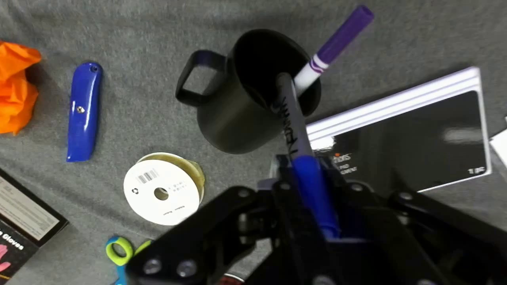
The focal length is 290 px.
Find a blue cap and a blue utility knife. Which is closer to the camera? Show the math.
Blue cap: at (310, 182), depth ≈ 14.3 cm
Blue utility knife: at (83, 113), depth ≈ 34.6 cm
Comparison: 14.3 < 34.6
Closer: blue cap
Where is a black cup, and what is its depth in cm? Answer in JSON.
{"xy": [241, 118], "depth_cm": 21.6}
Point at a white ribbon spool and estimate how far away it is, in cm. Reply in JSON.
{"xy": [162, 191], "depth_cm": 39.2}
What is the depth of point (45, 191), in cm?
42.0
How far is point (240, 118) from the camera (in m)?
0.215
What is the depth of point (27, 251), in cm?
39.7
